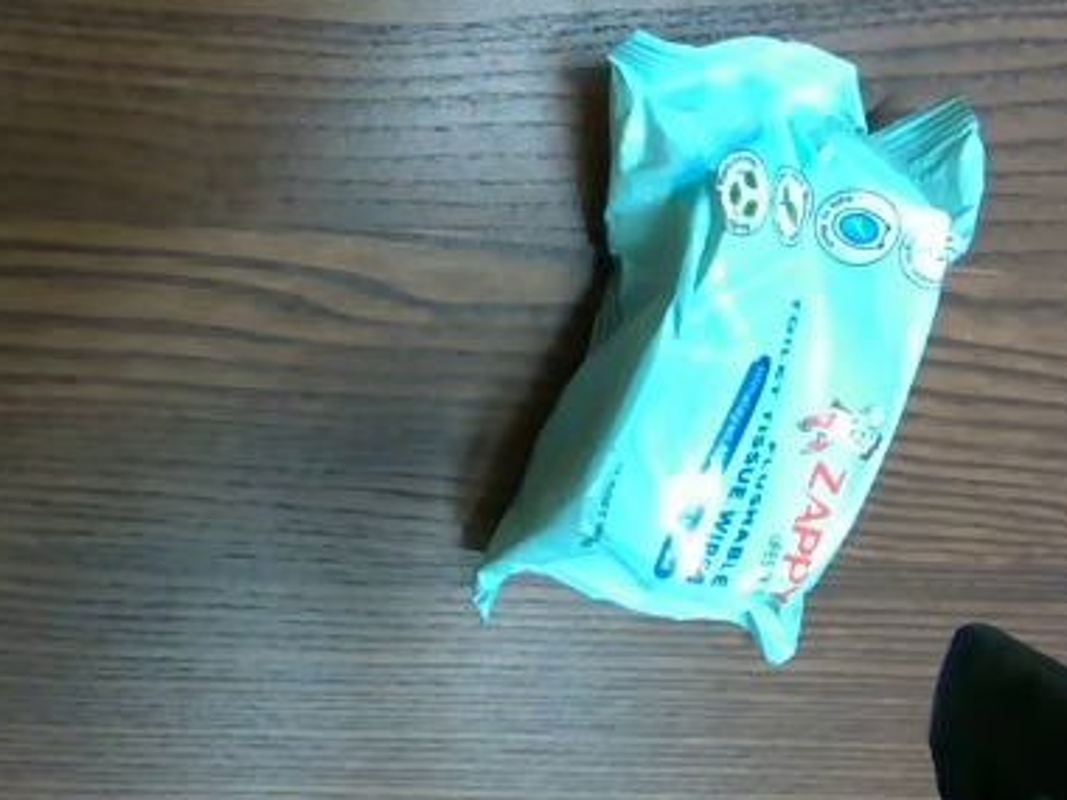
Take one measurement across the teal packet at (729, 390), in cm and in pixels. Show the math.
Actual span ≈ 11.3 cm
Opposite edges: (671, 615), (817, 52)
Span in the image = √((817 - 671)² + (615 - 52)²) = 582 px
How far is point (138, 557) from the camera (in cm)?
20.4
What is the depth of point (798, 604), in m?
0.196
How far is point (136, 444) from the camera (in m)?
0.196
